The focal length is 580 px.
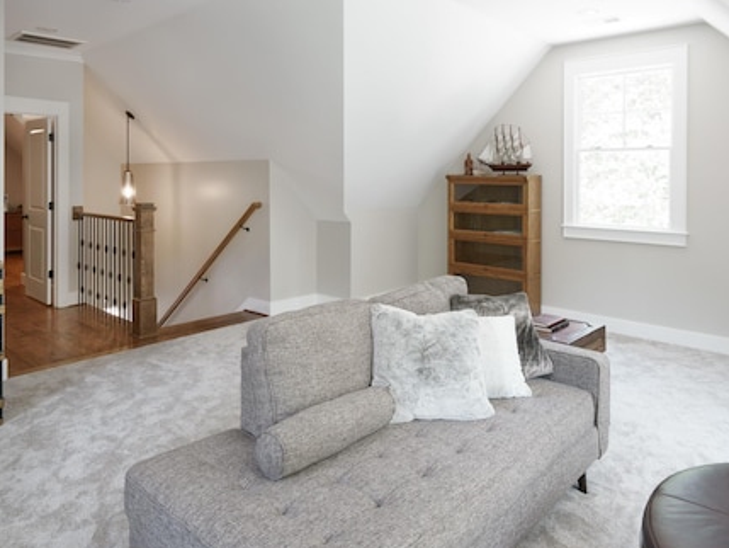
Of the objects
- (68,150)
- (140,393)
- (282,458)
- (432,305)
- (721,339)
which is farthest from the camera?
(68,150)

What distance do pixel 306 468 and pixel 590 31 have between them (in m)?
4.49

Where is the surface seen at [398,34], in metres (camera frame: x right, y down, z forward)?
(0.24, -1.72, 4.09)

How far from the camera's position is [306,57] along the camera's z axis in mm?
4172

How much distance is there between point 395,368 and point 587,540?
957 mm

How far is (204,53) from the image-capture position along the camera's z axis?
4.75 metres

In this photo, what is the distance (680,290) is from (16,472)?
4826 mm

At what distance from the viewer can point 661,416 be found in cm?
341

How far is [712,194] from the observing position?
4.62m

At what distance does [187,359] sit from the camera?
14.1ft

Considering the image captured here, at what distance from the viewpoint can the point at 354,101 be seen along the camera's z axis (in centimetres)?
440

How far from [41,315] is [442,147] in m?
4.26

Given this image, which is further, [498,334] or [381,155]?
[381,155]

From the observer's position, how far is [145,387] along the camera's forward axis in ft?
12.3

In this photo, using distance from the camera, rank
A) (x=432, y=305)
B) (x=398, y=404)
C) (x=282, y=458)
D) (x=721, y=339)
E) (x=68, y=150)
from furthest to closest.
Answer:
1. (x=68, y=150)
2. (x=721, y=339)
3. (x=432, y=305)
4. (x=398, y=404)
5. (x=282, y=458)

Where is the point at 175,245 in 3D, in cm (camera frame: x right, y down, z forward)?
(-230, -35, 695)

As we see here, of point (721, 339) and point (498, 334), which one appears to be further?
point (721, 339)

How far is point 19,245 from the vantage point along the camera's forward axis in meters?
9.84

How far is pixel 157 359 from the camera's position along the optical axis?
14.1ft

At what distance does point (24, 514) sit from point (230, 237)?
3889mm

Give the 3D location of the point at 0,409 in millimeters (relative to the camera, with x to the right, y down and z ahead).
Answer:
(-1999, 739, 3139)

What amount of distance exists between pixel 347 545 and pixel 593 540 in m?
1.23

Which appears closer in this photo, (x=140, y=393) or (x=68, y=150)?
(x=140, y=393)
